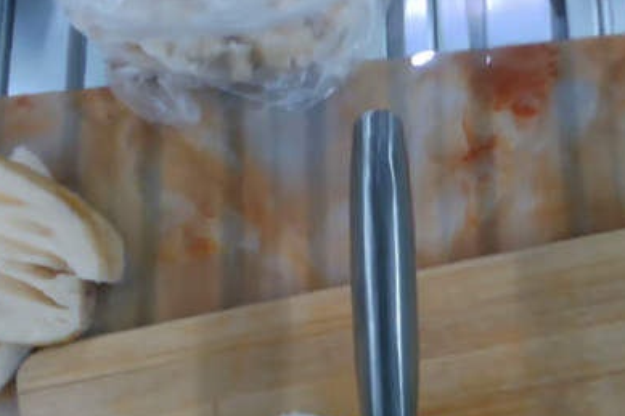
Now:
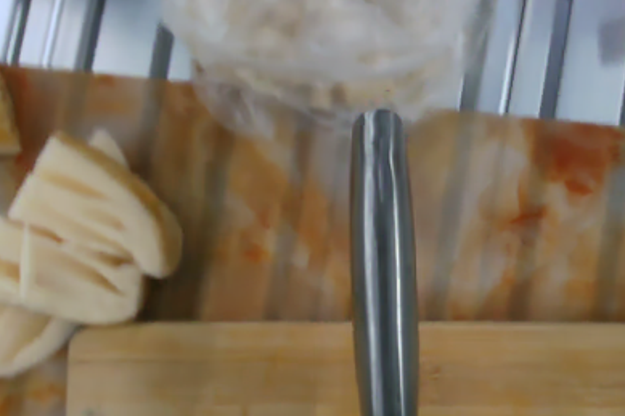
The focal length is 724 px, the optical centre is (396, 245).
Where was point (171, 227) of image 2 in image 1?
[107, 233]
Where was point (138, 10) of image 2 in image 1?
[47, 32]
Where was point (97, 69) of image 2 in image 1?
[12, 93]
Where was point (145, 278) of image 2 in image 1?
[85, 286]
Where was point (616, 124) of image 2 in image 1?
[548, 40]
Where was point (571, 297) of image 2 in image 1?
[541, 222]
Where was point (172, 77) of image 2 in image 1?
[89, 86]
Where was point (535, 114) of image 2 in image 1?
[466, 48]
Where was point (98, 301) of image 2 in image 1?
[38, 317]
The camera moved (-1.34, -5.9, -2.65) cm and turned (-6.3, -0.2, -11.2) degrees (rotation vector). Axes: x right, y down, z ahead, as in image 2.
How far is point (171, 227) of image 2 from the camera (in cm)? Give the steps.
In image 1: (107, 233)
Lens distortion: small
Without the rotation = (107, 233) rotated by (6.3, 0.2, 11.2) degrees = (122, 97)
Shift in y = 97 − 227 = -130 px
Pixels from centre = 97 − 245 = -148 px
Depth = (focal length × move down − pixels from centre × move ahead) / shift = (724 × (-5.9) − (-148) × (-2.65)) / (-130) = (-4271.6 − 392.2) / (-130) = -4663.8 / (-130) = 35.9 cm
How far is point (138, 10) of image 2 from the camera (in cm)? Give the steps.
In image 1: (47, 32)
Lens distortion: small
Without the rotation = (47, 32) rotated by (6.3, 0.2, 11.2) degrees = (92, -124)
Shift in y = -124 − 10 = -134 px
Pixels from centre = -124 − 245 = -369 px
Depth = (focal length × move down − pixels from centre × move ahead) / shift = (724 × (-5.9) − (-369) × (-2.65)) / (-134) = (-4271.6 − 977.85) / (-134) = -5249.45 / (-134) = 39.2 cm
